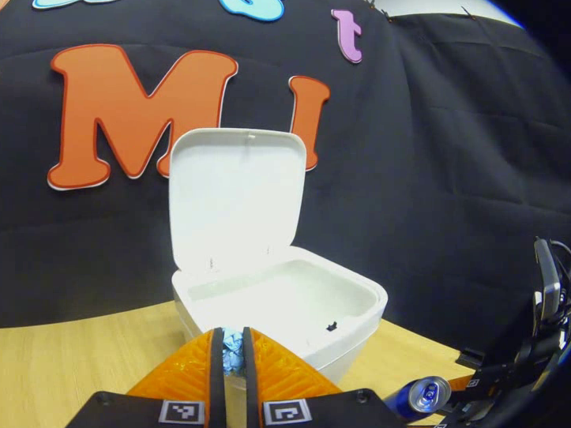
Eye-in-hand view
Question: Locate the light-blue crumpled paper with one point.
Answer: (232,358)

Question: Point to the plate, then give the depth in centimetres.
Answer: Plate not visible.

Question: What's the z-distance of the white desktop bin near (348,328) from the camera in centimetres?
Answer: Approximately 23.0 centimetres.

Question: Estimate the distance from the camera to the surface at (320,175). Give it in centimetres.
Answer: Approximately 77.8 centimetres.

